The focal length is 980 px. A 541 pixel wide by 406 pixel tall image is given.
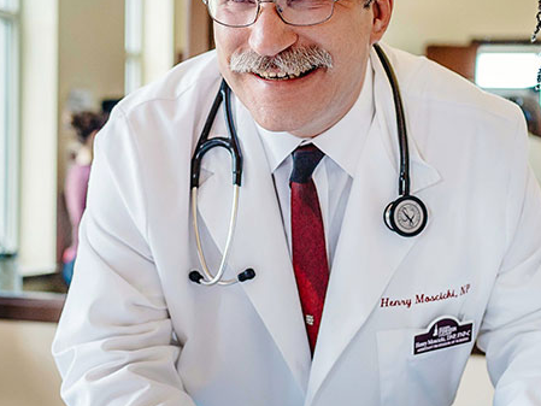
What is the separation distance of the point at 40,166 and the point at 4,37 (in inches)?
25.1

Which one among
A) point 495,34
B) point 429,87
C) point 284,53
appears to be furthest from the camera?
point 495,34

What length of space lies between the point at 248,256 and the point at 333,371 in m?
0.21

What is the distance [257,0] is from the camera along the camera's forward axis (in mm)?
1266

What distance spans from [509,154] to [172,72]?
0.55 metres

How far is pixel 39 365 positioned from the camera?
105 inches

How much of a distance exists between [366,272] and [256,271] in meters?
0.16

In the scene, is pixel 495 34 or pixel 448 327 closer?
pixel 448 327

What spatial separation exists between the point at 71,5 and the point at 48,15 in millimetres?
140

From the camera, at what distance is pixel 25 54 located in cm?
476

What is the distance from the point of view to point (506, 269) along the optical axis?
4.76 feet

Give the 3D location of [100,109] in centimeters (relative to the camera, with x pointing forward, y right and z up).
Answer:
(495, -86, 48)

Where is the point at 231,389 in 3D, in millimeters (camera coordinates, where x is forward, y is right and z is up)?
(1446, -57, -277)

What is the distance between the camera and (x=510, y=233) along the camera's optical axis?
1439 mm

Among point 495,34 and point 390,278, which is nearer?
point 390,278

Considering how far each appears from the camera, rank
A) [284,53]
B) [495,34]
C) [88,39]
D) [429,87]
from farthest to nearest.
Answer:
1. [88,39]
2. [495,34]
3. [429,87]
4. [284,53]

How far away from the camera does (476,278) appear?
1.45 m

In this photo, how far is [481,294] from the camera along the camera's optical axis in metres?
1.45

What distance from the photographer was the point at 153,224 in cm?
143

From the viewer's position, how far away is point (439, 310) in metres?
1.43

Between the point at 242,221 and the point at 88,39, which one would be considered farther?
the point at 88,39

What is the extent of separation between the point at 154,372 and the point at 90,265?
0.19 metres

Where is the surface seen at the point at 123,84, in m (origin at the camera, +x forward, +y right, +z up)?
(5.09, -0.77, 0.62)
